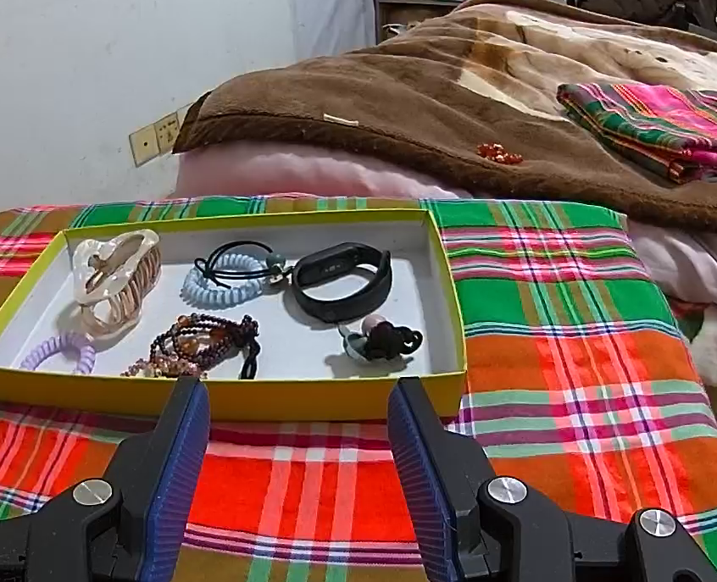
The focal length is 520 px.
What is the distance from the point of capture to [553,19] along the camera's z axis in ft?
4.693

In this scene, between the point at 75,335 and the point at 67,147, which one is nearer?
the point at 75,335

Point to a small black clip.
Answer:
[384,340]

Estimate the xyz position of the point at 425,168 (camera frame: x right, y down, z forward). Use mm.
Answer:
(70, -124, 522)

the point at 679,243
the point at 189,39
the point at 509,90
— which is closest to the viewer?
the point at 679,243

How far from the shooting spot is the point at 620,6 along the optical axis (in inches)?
67.37

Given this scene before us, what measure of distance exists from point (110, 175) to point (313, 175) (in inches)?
33.63

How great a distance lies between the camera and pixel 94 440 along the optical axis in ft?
0.794

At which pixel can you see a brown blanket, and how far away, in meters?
(469, 108), 0.646 meters

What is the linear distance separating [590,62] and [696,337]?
695 millimetres

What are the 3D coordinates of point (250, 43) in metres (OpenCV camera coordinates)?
(-0.328, -0.783, 1.495)

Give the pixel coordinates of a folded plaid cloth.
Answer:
(687, 128)

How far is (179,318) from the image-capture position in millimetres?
288

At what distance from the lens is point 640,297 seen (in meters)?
0.318

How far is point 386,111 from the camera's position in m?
0.579

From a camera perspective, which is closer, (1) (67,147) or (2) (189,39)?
(1) (67,147)

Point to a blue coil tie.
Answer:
(219, 291)

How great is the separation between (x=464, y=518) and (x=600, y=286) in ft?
0.975

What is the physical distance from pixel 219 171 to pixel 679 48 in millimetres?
1510

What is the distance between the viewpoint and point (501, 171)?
522mm

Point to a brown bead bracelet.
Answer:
(201, 340)

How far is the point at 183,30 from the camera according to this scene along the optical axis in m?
1.228

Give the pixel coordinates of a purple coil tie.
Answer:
(58,346)
